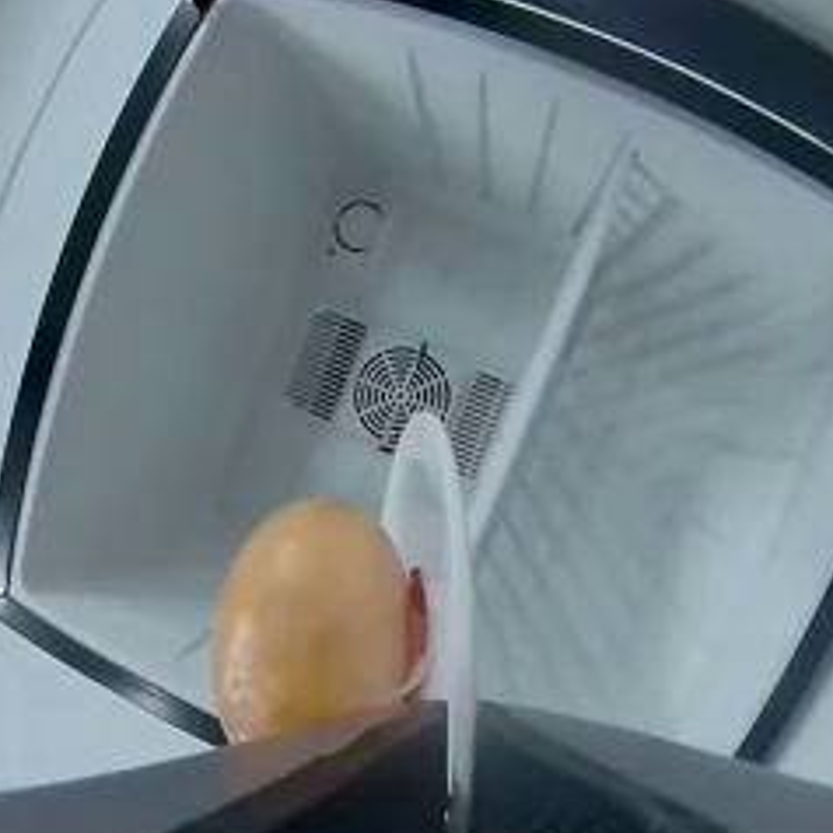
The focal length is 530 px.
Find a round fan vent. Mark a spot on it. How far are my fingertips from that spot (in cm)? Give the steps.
Where the fingertips would meet: at (432, 689), depth ~ 10.7 cm
Round fan vent: at (400, 383), depth ~ 44.1 cm
Ahead = object depth - fingertip depth = 44.1 - 10.7 = 33.4 cm
Right of the fingertips ~ -4.7 cm
Down from the fingertips ~ -10.1 cm
Distance = sqrt(ahead**2 + right**2 + down**2) = sqrt(33.4**2 + (-4.7)**2 + (-10.1)**2) = 35.2 cm
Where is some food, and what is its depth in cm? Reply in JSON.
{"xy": [323, 621], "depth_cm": 13.7}
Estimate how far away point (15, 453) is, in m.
0.241
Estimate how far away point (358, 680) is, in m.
0.138
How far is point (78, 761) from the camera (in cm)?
86.7
